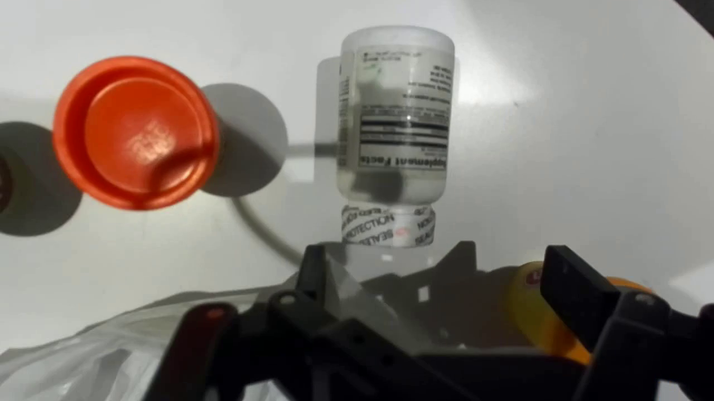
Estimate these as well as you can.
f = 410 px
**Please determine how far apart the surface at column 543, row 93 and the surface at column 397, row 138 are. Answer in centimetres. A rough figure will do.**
They're about 9 centimetres apart.

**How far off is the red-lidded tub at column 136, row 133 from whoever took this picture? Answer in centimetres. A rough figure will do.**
Close to 14 centimetres.

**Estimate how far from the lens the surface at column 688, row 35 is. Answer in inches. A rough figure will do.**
The surface at column 688, row 35 sits about 8 inches away.

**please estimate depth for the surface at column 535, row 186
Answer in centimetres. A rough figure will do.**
Close to 21 centimetres.

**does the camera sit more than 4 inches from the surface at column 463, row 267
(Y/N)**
Y

